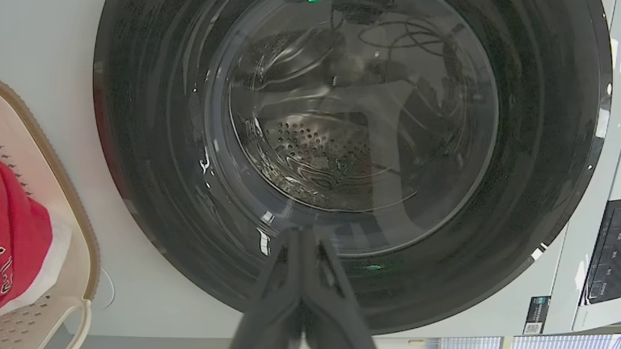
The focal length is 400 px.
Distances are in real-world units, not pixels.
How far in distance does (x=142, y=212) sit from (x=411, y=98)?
0.941 feet

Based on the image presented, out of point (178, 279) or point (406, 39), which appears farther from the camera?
point (178, 279)

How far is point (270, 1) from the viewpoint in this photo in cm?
33.6

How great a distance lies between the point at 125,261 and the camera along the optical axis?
46.9 cm

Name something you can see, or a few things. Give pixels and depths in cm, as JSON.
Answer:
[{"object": "perforated steel drum", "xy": [314, 151], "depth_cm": 42.2}]

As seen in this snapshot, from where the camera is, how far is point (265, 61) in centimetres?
37.8

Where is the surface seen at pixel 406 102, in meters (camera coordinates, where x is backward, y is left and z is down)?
(-0.386, -0.095, -0.071)

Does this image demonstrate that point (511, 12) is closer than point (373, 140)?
Yes

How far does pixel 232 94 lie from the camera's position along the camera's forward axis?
39.3cm

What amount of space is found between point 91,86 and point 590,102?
1.455ft

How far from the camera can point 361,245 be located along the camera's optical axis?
0.423 meters

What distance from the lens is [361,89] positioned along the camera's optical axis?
0.387 metres

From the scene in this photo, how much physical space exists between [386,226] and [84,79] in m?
0.337

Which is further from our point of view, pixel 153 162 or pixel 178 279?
pixel 178 279

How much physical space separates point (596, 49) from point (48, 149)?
48.4cm

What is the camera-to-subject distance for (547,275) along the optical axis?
42.8 cm

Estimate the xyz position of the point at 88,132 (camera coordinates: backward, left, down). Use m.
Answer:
(-0.393, 0.223, -0.042)

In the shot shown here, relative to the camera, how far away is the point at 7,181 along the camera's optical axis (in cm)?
34.4
